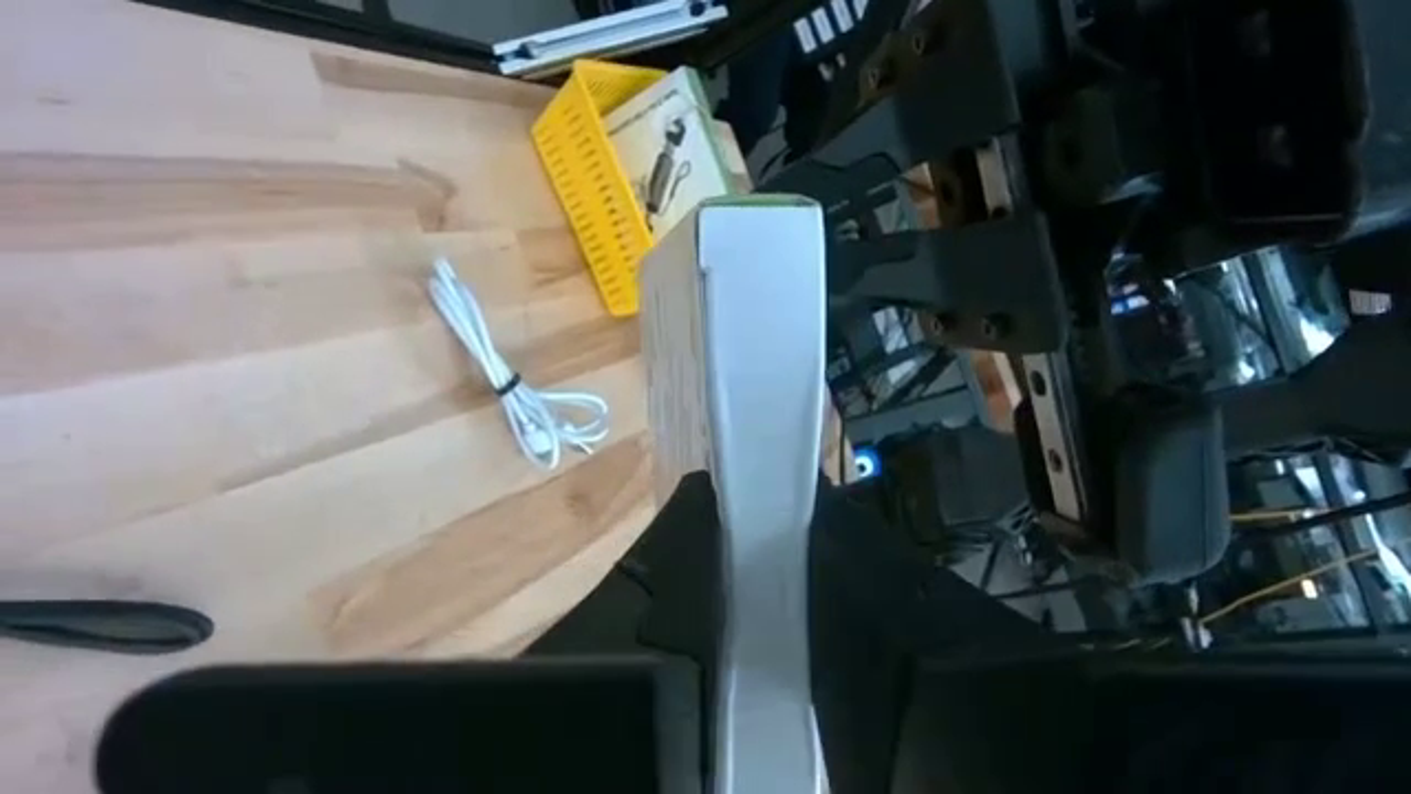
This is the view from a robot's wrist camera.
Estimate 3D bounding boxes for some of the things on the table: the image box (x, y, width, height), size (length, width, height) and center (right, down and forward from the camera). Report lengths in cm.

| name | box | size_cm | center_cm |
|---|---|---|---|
| white cable | [430, 258, 178, 212] | [11.1, 2.4, 2.2] | [-10.1, -1.2, 34.6] |

